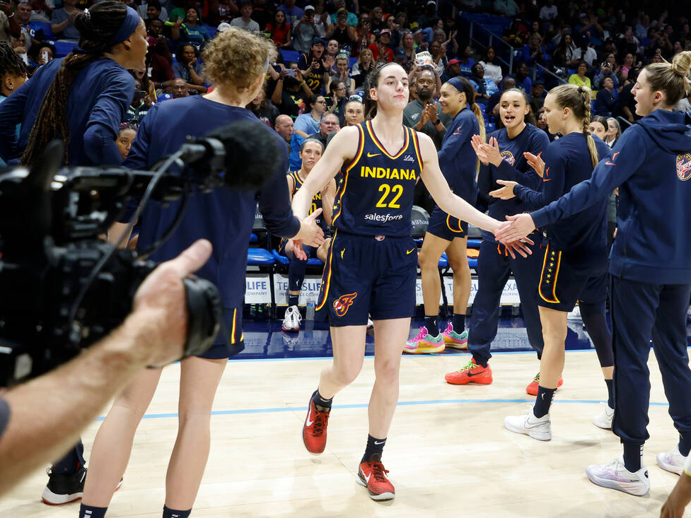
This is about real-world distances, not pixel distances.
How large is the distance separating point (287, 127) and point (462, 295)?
10.3ft

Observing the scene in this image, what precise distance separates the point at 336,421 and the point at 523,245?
5.24 feet

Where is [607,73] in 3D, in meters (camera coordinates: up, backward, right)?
(3.77, -14.78, 5.30)

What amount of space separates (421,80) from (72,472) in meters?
5.02

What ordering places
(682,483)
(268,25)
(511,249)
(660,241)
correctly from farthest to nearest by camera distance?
(268,25) → (511,249) → (660,241) → (682,483)

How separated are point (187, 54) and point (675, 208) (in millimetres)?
7773

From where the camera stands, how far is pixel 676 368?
3.80 meters

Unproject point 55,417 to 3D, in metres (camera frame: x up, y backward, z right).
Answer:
(-0.21, -0.97, -0.38)

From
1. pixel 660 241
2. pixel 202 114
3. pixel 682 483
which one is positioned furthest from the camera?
pixel 660 241

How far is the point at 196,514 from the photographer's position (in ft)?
11.1

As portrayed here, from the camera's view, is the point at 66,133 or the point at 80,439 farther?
the point at 80,439

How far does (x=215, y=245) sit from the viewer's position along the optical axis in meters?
2.66

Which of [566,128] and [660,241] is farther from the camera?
[566,128]

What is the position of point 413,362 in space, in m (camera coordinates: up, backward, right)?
(-0.87, -6.13, 0.57)

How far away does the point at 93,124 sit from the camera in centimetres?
288

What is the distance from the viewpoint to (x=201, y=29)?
11296mm

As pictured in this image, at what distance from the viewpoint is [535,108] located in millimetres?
11591

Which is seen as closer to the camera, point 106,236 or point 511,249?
point 106,236

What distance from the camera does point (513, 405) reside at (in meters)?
5.08

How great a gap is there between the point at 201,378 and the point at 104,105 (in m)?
1.15

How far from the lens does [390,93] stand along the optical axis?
364 centimetres

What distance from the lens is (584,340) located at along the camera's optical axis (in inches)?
289

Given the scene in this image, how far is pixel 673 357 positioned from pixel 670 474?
0.75 m
